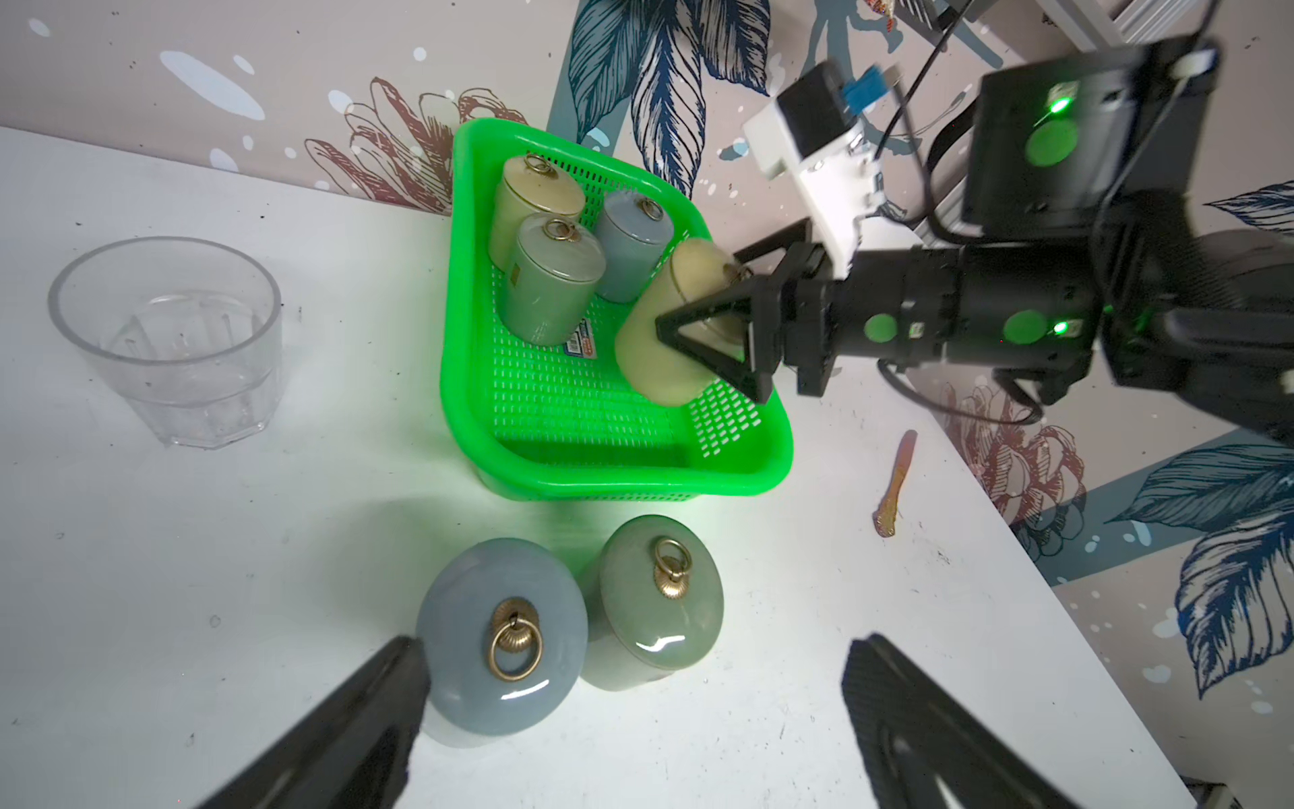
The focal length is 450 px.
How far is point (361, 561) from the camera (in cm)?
27.5
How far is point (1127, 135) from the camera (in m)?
0.168
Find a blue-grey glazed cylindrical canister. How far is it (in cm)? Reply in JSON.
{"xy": [501, 616], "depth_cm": 20.4}
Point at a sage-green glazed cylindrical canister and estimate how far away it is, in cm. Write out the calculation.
Location: (559, 262)
Edge pixels: (532, 343), (570, 220)
Apparent size = √((570 − 532)² + (343 − 220)²) = 129 px
Real size ≈ 10.8 cm
Depth = focal length × real size ÷ apparent size = 450 × 10.8 ÷ 129 = 37.7 cm
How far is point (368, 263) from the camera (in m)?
0.403
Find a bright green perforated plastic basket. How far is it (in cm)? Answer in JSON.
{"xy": [559, 433], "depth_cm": 38.7}
